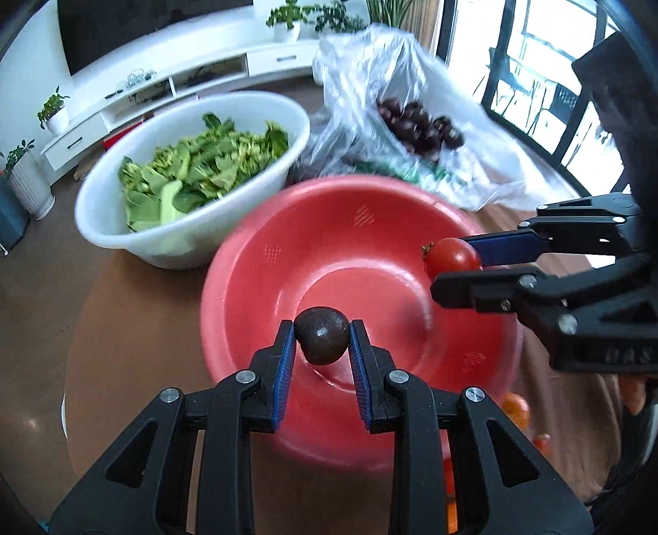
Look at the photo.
sensor-to-point column 324, row 475 distance (inches) = 4.8
camera range to point column 355, row 445 (inches) = 3.9
point column 333, row 153 camera depth (inches) = 8.5
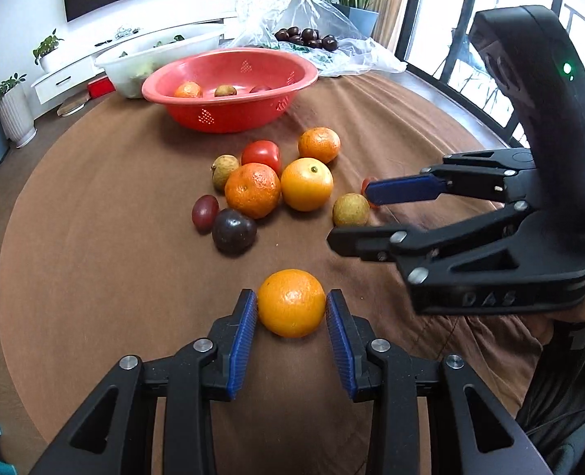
sensor-to-point column 396, row 162 distance (inches) = 9.4
camera range to point column 303, row 106 (inches) = 11.4
point column 194, row 180 camera depth (inches) = 7.9
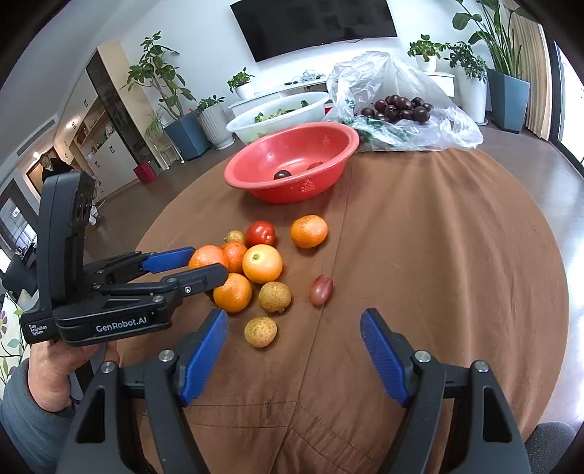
sensor-to-point column 432, row 155 distance (inches) = 10.8
camera range to point column 105, row 229 (inches) = 83.8
point column 157, row 165 camera depth (inches) = 100.0
